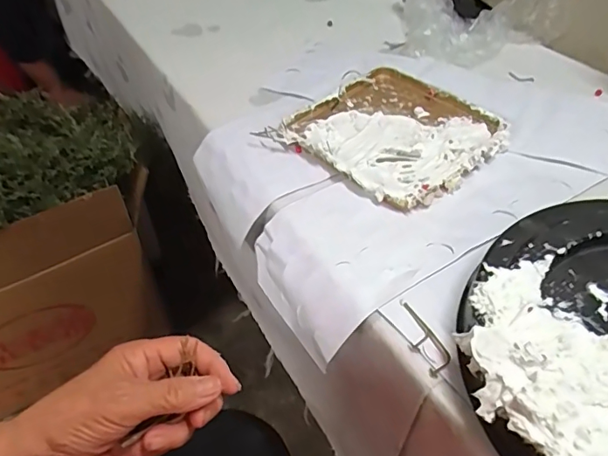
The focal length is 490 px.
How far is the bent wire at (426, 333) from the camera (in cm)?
37.6
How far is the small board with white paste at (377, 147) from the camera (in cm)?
55.4
